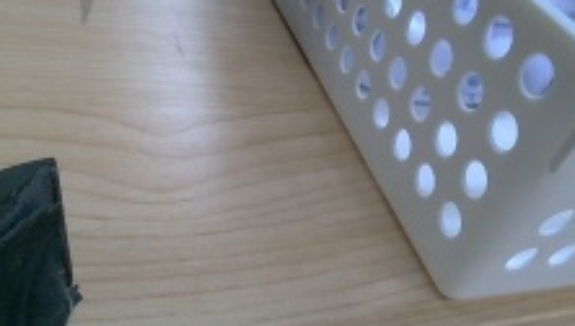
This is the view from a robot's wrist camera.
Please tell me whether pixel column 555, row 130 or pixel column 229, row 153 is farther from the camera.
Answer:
pixel column 229, row 153
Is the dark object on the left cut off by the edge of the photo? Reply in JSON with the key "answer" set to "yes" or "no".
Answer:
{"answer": "yes"}
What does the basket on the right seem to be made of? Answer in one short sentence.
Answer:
It seems to be made of plastic.
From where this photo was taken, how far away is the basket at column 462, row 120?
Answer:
5.6 inches
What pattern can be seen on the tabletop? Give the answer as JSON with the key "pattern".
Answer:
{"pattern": "wood grain"}
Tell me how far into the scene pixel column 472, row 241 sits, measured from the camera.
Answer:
5.6 inches
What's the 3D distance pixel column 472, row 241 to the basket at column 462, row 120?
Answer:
1.2 inches
